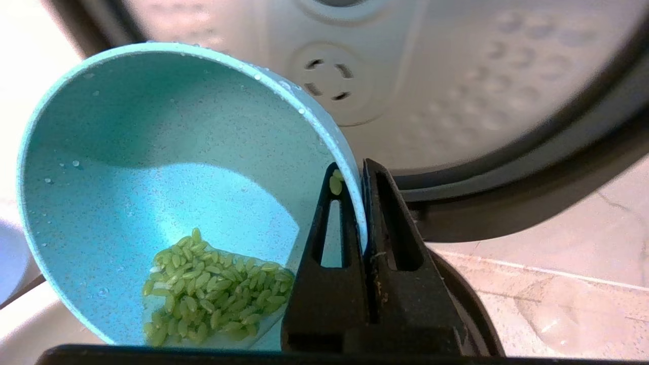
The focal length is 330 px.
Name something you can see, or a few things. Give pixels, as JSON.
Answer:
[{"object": "bowl", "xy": [151, 177]}]

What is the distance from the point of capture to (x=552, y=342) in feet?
1.223
